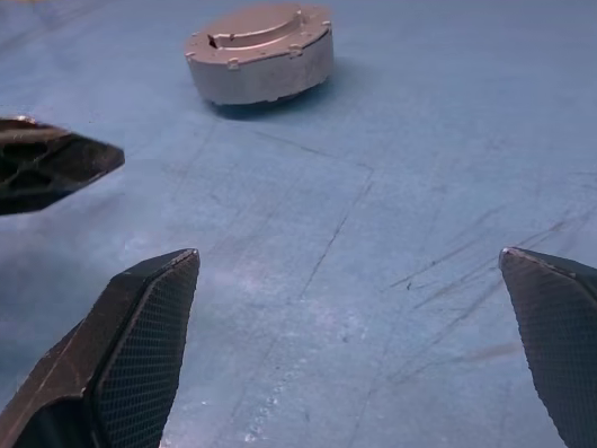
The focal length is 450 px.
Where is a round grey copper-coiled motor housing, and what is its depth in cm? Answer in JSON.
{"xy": [266, 52], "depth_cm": 26.0}
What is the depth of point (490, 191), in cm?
20.6
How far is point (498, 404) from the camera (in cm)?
13.4
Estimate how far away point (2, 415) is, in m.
0.06
